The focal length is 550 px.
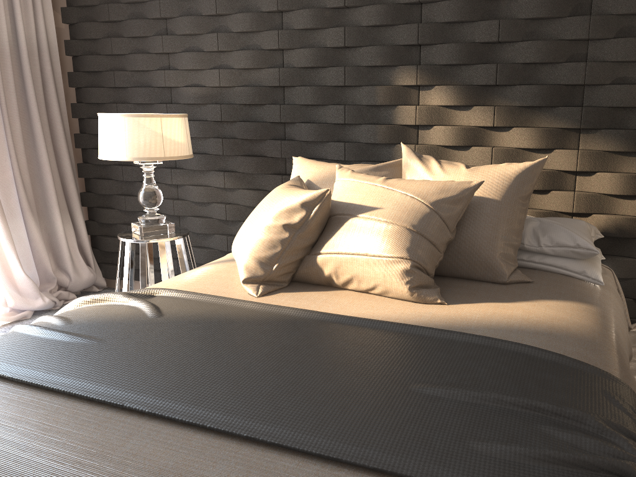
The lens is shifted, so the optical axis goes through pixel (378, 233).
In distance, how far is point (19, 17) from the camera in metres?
3.29

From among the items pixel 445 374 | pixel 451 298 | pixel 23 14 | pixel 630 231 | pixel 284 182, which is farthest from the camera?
pixel 23 14

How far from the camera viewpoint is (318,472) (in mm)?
1028

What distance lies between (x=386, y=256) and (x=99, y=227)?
2.75m

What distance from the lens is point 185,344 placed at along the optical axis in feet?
4.87

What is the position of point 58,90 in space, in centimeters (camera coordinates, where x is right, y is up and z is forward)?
(-212, 94, 361)

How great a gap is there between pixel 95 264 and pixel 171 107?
131 centimetres

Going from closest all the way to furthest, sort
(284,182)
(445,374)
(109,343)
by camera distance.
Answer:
(445,374)
(109,343)
(284,182)

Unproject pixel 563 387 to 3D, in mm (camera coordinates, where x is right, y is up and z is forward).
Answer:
(445, -370, 1312)

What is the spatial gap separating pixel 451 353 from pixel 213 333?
675 millimetres

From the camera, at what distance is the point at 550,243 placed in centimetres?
227

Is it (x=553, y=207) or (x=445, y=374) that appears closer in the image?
(x=445, y=374)

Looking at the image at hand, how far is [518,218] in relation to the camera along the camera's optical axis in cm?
216

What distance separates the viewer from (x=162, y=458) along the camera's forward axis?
108 centimetres

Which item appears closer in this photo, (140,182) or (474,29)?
(474,29)

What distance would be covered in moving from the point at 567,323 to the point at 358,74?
1.75 metres

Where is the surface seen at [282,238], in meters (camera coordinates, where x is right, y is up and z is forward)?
(-0.34, -0.02, 1.97)

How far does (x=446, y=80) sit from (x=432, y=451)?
6.84 ft

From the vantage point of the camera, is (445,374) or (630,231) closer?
(445,374)

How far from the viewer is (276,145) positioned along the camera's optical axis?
124 inches

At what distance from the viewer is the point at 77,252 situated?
3.64 metres

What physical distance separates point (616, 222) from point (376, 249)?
1316 mm

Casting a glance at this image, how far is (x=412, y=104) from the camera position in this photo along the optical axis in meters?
2.85
